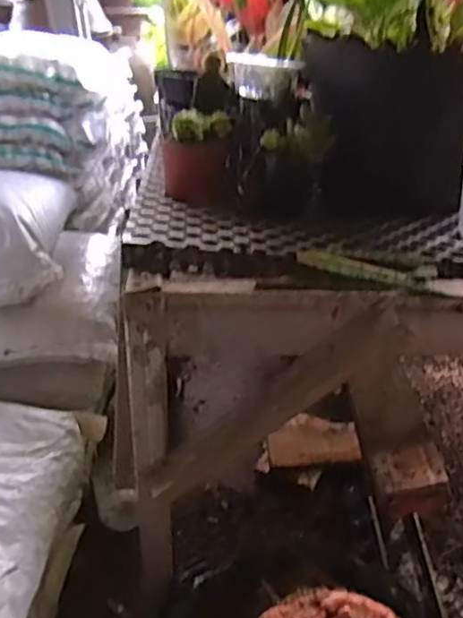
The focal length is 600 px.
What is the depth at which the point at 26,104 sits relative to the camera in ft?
3.845

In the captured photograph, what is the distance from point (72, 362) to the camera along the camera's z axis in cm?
96.2

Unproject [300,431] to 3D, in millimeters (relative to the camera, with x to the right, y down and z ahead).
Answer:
(147, 258, 1238)

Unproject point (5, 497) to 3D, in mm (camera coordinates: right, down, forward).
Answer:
(-249, 213, 699)

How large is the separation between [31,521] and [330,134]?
546mm

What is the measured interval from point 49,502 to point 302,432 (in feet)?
2.051

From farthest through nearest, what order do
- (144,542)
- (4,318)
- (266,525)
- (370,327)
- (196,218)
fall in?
(266,525), (4,318), (144,542), (196,218), (370,327)

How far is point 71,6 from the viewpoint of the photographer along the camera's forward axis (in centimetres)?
164.8

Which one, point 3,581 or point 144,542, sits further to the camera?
point 144,542

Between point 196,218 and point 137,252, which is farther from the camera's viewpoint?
point 196,218

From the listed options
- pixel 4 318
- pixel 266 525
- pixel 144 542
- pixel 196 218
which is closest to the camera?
pixel 196 218

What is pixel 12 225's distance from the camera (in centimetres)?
94.5

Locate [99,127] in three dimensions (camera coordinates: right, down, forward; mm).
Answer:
(-255, -357, 1264)

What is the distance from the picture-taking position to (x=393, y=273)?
23.65 inches

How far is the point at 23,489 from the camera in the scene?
0.716 m

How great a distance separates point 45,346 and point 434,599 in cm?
71.5

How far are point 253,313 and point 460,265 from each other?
0.746 feet

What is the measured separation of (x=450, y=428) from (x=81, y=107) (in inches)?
40.81

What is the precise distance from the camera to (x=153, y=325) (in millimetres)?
602

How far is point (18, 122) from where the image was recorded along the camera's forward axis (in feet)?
3.919

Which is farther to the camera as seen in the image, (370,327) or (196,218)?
(196,218)

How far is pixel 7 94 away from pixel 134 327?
0.757 m

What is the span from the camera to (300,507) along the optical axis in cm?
109.1
